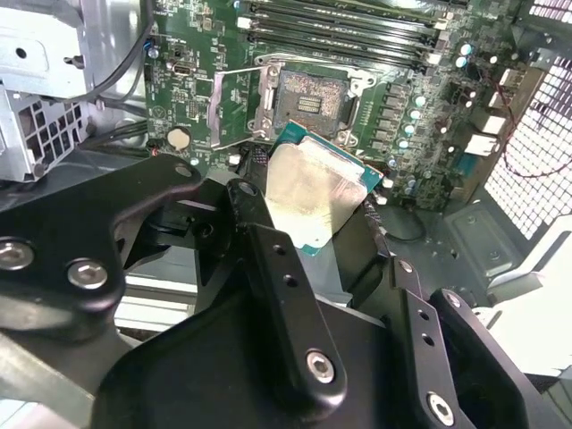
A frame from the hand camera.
If you stretched a string from the point at (53, 138) straight to the point at (382, 72), how long would it be, in inches? A rough figure will do. Tell me briefly. -> Approximately 11 in.
If you stretched a string from the point at (329, 98) straight to the point at (45, 335), how long would it be, in inches? A rough figure will do. Tell me briefly. -> Approximately 11 in.
If you stretched a string from the point at (391, 74) straight to the point at (85, 230), how long would it be, in inches? A rough figure will do. Tell me briefly. -> Approximately 11 in.
Which is nearer in depth, the point at (53, 138) or the point at (85, 230)? Tell me briefly. -> I'd say the point at (85, 230).
How far away does the point at (391, 74) sit from the point where this was shot, in inches? A rough figure will do. Tell me briefly. -> I'd estimate 12 in.
What's the camera's distance to the point at (45, 335), in inches? A rough figure will do. Tell me briefly. -> 2 in from the camera.
How far is the point at (416, 251) from where the picture was taken, in inches? A rough figure will do. Tell me briefly. -> 13 in.
For this image, determine the depth of the point at (382, 72). In inches, please. A rough figure will do. Tell me briefly. -> I'd estimate 12 in.
